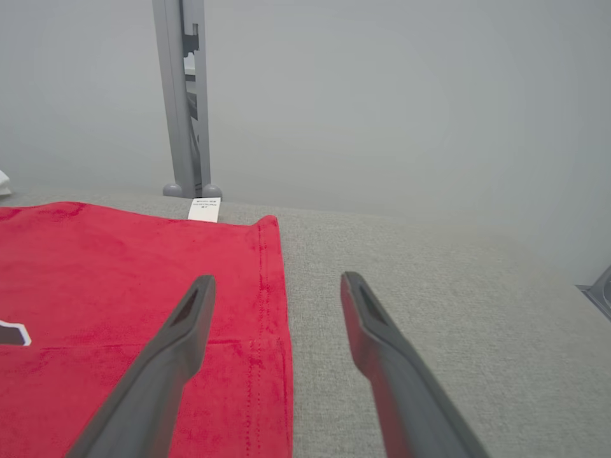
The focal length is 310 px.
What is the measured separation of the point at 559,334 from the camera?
22.7 centimetres

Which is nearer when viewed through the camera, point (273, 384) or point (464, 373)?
point (273, 384)

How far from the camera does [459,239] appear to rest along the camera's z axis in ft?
1.068

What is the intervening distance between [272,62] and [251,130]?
0.109m

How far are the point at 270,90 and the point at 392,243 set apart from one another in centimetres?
35.0

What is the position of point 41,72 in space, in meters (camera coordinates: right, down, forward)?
(-0.418, -0.250, 0.466)

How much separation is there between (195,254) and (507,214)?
25.21 inches

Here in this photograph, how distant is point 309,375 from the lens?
0.529 feet

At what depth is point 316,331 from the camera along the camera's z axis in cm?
18.7

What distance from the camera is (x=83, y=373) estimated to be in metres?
0.133

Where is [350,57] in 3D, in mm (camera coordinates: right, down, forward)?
(65, -256, 497)

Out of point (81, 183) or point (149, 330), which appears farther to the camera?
point (81, 183)

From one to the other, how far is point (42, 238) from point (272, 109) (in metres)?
0.400

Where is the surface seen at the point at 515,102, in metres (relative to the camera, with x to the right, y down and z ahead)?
(0.331, -0.201, 0.541)

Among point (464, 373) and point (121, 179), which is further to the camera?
point (121, 179)

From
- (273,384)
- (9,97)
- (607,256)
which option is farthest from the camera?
(607,256)

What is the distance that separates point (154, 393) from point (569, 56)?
683 millimetres

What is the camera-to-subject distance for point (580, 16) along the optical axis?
481mm

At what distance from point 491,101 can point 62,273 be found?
2.025ft

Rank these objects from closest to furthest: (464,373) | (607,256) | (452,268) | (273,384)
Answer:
1. (273,384)
2. (464,373)
3. (452,268)
4. (607,256)

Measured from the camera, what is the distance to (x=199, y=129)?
1.786ft

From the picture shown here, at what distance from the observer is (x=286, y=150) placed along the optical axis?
0.569m

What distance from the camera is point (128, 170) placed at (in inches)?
22.14
